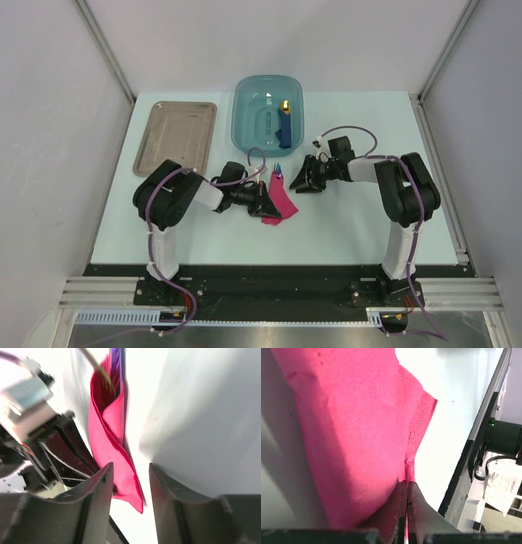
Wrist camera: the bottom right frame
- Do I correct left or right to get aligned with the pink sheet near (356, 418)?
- Left, I think.
